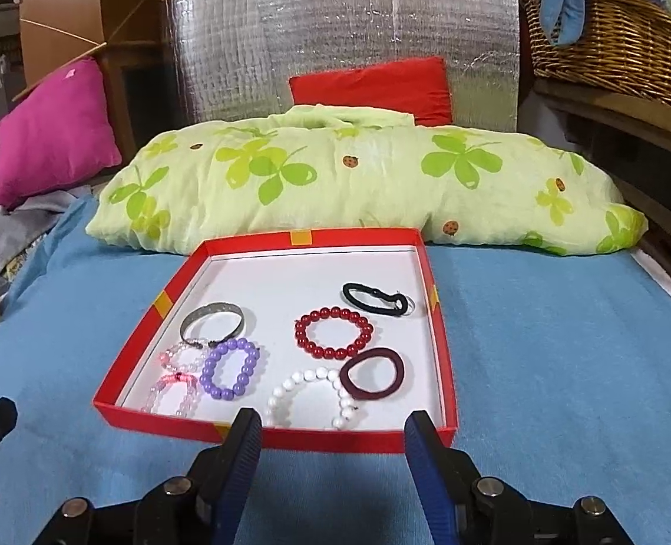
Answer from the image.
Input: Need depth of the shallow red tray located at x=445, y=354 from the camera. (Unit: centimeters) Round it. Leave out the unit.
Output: 25
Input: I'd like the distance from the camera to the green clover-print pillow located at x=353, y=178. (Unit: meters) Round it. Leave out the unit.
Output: 0.43
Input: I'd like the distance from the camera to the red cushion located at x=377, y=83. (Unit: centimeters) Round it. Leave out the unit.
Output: 85
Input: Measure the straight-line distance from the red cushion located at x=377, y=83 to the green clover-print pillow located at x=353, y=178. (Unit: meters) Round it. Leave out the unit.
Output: 0.57
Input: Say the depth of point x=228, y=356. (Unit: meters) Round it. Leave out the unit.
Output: 0.30
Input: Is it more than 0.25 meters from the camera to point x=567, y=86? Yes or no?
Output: yes
